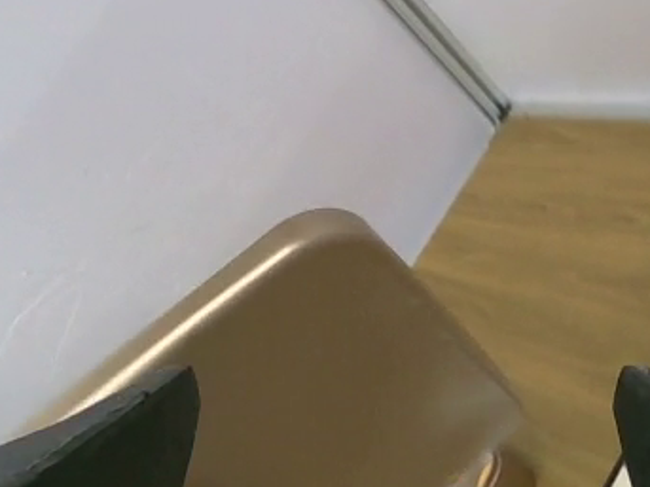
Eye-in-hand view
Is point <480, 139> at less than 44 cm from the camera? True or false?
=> False.
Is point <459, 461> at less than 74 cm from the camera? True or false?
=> True.
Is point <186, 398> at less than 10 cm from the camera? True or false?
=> False.
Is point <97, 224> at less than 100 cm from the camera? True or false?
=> True.
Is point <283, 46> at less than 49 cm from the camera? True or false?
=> False.
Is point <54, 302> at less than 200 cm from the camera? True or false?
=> True.
